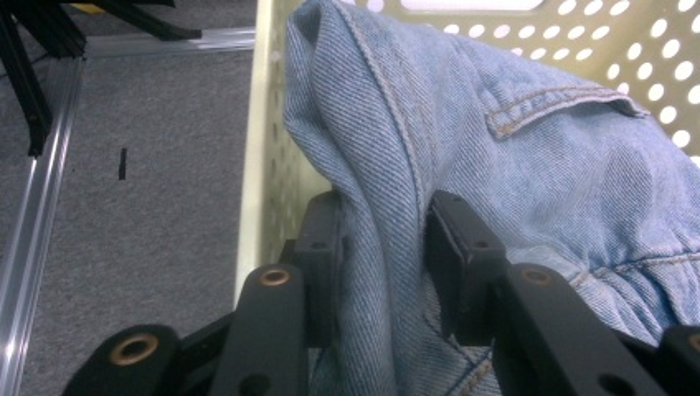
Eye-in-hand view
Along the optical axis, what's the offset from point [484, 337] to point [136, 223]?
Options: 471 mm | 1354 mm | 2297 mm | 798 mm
798 mm
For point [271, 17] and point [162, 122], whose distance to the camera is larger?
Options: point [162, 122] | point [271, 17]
point [162, 122]
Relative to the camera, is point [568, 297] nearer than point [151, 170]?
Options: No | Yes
Yes
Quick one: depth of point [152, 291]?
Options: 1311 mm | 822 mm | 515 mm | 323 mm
822 mm
